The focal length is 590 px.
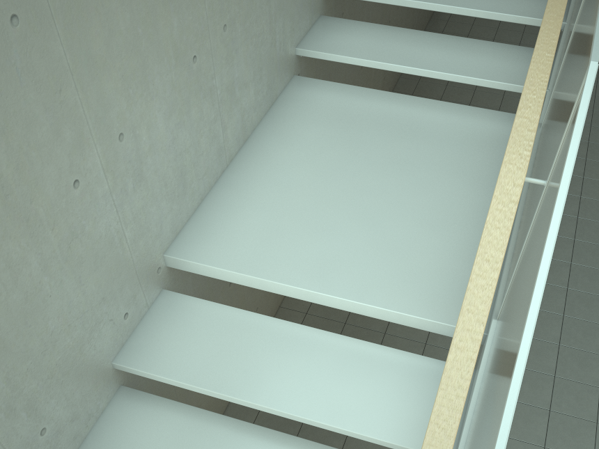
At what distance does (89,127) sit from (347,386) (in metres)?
1.35

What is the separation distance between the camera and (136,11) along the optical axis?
96.8 inches

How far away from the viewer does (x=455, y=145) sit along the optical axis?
11.6 ft

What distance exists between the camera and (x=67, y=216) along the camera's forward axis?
2.18 meters

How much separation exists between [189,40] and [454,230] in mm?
1431

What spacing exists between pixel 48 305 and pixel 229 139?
1528 mm

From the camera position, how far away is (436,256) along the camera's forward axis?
282 centimetres

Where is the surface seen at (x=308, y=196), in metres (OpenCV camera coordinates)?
(0.05, -0.13, 3.19)

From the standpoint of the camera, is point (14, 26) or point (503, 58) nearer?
point (14, 26)

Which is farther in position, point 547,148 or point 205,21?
point 205,21

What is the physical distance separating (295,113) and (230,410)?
1940mm

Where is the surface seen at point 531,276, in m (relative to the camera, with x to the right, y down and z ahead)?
(0.63, 0.13, 1.64)

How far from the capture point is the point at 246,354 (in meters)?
2.57

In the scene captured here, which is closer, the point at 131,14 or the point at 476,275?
the point at 476,275

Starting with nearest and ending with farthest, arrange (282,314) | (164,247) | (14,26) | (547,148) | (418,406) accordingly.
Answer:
1. (14,26)
2. (418,406)
3. (547,148)
4. (164,247)
5. (282,314)

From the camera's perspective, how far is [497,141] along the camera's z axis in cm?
356

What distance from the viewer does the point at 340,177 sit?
3.32 meters

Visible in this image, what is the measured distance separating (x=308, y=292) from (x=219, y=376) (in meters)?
0.54

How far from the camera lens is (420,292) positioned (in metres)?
2.64

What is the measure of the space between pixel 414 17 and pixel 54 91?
6271 mm

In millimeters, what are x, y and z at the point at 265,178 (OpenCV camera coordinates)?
(-175, -223, 3322)

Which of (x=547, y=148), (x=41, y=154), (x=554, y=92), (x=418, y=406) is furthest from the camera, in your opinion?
(x=554, y=92)

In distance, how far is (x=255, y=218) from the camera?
306 cm
